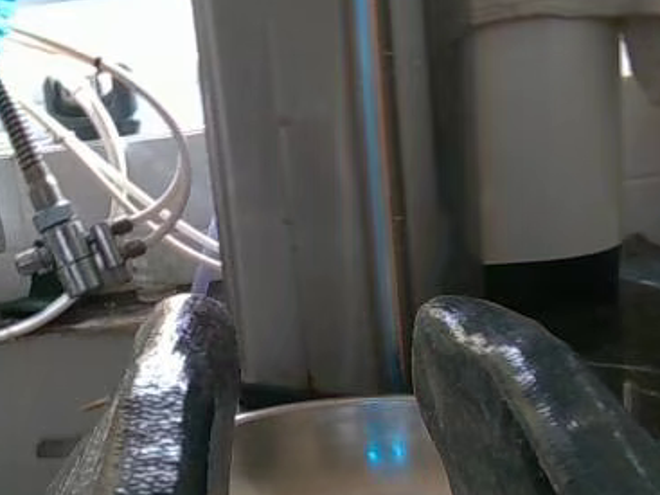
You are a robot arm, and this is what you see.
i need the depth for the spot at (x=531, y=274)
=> Around 46.2cm.
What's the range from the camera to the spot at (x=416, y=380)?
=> Around 10.7cm.
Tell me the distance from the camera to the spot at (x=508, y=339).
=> Around 7.9cm.
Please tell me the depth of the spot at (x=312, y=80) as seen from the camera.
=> Around 30.6cm.
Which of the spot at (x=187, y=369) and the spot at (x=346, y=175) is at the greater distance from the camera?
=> The spot at (x=346, y=175).
